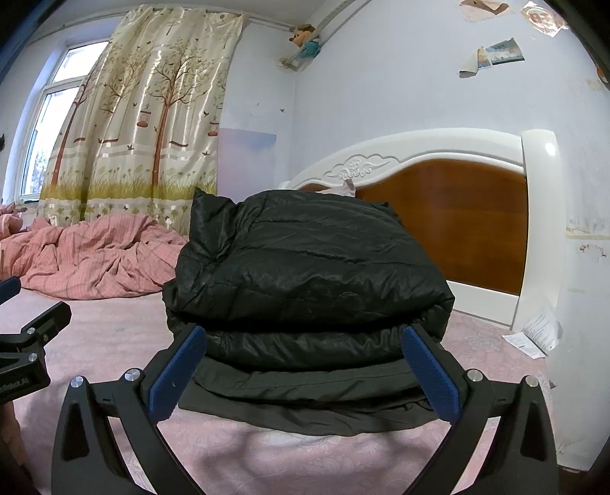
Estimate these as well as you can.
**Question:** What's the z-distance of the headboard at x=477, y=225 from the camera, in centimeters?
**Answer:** It's 44.9 centimeters away.

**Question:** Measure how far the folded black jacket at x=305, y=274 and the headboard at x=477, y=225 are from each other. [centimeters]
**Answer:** They're about 51.1 centimeters apart.

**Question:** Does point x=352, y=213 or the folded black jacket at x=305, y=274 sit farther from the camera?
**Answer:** Point x=352, y=213.

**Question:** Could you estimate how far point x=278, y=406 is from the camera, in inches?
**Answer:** The depth is 7.1 inches.

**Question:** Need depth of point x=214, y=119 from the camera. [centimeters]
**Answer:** Looks like 119.5 centimeters.

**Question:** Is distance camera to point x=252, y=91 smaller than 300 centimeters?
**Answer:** yes

